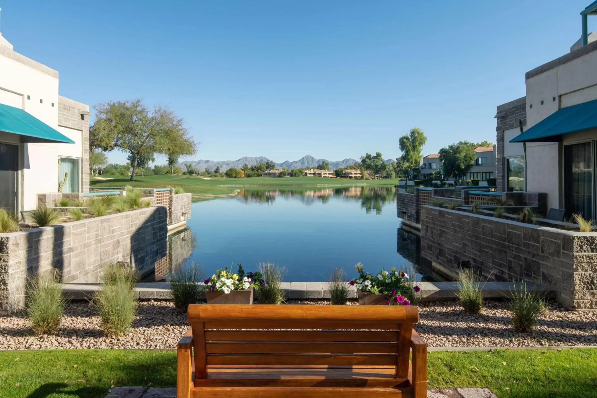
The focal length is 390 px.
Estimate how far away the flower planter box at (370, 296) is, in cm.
438.3
